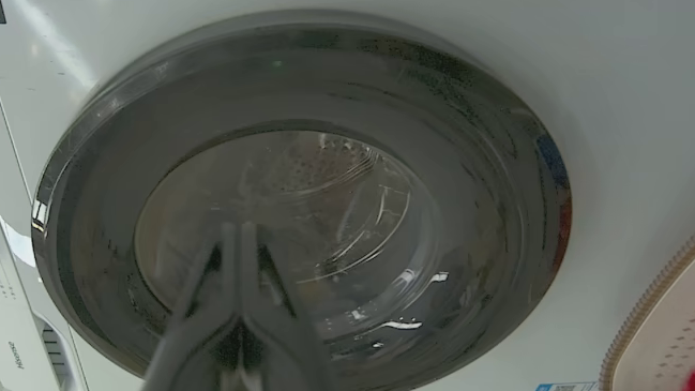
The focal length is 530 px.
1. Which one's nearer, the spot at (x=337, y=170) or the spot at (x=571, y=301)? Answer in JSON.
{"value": "spot at (x=337, y=170)"}
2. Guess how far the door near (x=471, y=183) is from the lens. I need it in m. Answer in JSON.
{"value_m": 0.465}
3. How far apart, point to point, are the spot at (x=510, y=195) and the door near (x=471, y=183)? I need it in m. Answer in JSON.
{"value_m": 0.033}
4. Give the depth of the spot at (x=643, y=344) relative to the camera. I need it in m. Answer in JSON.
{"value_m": 0.577}
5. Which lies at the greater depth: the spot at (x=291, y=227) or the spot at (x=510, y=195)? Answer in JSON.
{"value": "spot at (x=291, y=227)"}
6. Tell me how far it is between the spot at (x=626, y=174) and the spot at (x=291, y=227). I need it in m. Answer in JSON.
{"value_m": 0.309}
